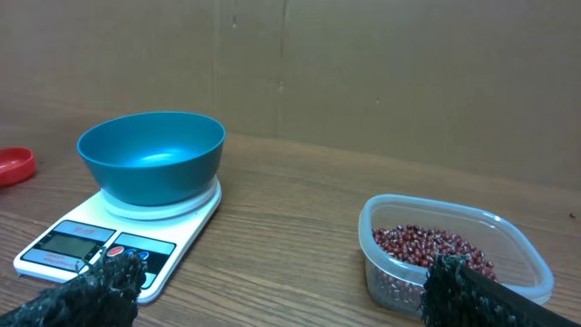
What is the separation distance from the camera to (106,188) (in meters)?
0.322

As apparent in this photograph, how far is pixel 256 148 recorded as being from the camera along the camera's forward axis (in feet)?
1.946

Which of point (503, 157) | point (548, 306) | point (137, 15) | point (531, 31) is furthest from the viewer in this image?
point (137, 15)

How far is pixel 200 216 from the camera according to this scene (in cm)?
35.7

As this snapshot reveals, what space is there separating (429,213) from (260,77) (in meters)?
0.413

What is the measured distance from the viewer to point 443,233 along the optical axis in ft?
1.056

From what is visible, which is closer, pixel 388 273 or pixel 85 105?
pixel 388 273

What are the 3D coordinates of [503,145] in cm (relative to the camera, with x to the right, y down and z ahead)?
(39.8, -3.0, 54.1)

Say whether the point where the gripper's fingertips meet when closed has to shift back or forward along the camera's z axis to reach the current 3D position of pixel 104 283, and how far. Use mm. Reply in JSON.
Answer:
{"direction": "back", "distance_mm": 20}

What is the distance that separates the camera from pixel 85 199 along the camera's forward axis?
1.333ft

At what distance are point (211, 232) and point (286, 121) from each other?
324 millimetres

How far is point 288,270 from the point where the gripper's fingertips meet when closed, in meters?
0.243

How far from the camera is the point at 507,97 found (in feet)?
1.664

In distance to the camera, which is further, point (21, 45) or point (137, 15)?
point (21, 45)

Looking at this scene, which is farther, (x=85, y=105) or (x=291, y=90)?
(x=85, y=105)

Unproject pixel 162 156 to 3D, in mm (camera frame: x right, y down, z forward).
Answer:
(-185, -8, 433)

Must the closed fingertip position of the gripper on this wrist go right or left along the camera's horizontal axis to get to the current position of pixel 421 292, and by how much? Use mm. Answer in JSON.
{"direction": "right", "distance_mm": 115}

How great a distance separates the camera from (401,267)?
24.0 cm

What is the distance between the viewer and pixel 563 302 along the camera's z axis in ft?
1.016

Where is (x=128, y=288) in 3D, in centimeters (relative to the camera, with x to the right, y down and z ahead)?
(-4.7, 3.7, 8.6)

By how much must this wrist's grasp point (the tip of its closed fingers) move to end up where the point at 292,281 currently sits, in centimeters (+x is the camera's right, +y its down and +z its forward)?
(0.5, 9.0, 21.4)

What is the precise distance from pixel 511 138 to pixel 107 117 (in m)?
0.847

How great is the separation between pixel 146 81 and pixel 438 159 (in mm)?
645

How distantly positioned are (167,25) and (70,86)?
1.075 ft

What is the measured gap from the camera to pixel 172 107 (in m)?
0.675

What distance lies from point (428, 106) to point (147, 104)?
0.607 meters

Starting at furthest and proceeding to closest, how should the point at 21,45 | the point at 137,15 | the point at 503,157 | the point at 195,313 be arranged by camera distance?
the point at 21,45
the point at 137,15
the point at 503,157
the point at 195,313
